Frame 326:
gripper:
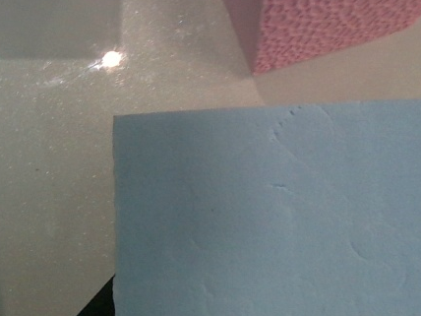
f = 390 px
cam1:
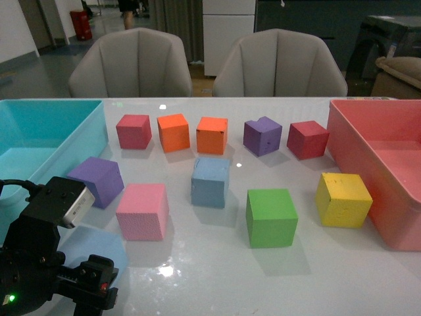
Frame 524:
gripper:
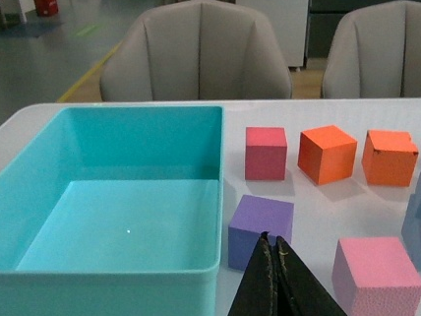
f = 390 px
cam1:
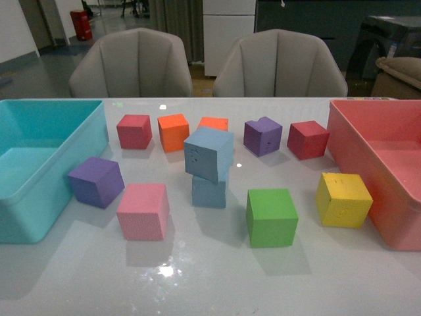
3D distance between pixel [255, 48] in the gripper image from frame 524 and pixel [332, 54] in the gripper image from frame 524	20 centimeters
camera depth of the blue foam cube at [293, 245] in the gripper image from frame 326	6 centimeters
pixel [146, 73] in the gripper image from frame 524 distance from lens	106 centimeters
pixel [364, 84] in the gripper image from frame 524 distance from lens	102 centimeters
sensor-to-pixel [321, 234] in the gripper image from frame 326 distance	6 centimeters
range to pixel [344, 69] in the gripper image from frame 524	97 centimeters
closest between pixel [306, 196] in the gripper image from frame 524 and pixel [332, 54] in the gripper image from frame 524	pixel [306, 196] in the gripper image from frame 524
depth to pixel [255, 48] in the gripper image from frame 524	98 centimeters
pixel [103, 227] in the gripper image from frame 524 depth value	50 centimeters
